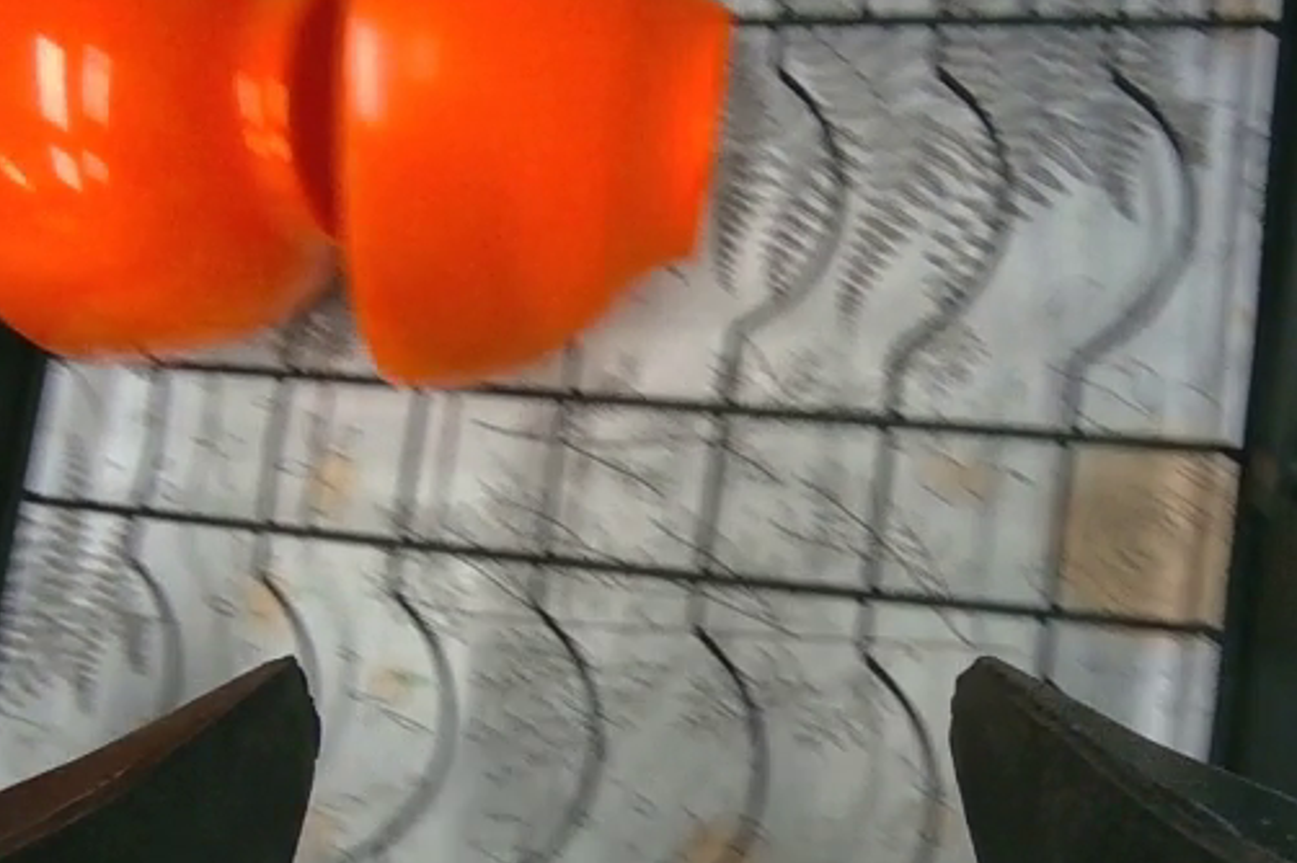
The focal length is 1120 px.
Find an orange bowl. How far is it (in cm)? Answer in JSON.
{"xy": [538, 37], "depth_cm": 17.3}
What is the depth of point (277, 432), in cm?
29.3
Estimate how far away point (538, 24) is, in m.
0.172
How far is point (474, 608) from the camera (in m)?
0.274
